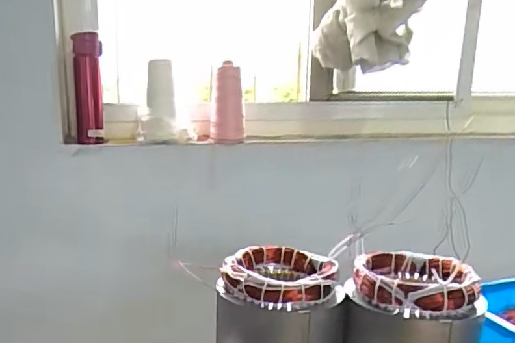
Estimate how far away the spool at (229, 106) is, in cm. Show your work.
Edges: (227, 60), (227, 143)
Real size ≈ 17.6 cm
Size in pixels = 143 - 60 = 83 px
Focal length ≈ 500 px
Depth = focal length × real size / size in pixels = 500 × 17.6 / 83 = 106.0 cm
